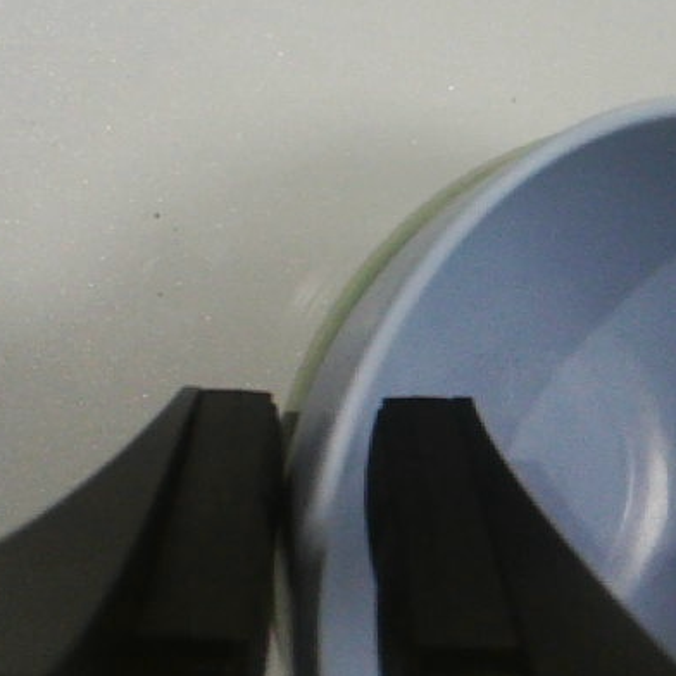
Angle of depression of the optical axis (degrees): 83°
